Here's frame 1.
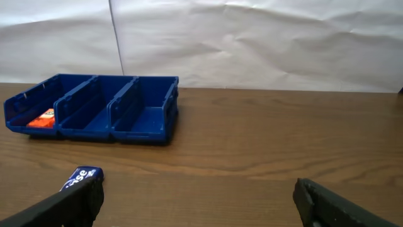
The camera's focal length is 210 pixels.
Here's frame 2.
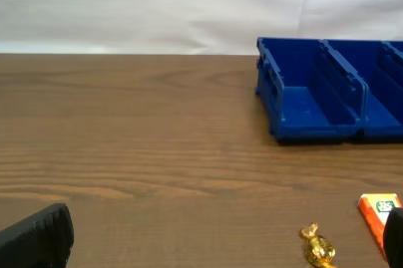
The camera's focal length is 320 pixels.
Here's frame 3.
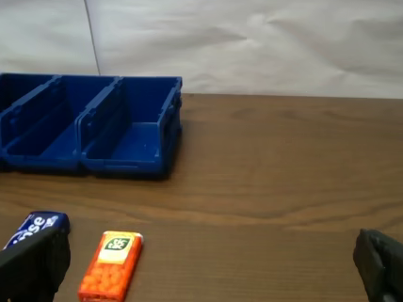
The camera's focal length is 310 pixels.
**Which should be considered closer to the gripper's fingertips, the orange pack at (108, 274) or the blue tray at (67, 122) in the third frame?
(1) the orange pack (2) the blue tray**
(1) the orange pack

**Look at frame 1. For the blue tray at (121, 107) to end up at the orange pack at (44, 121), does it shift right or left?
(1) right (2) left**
(2) left

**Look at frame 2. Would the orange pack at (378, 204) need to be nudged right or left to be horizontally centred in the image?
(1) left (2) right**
(1) left

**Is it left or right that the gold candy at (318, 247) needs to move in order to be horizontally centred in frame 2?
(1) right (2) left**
(2) left

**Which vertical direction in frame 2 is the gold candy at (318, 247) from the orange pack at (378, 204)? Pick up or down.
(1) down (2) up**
(1) down

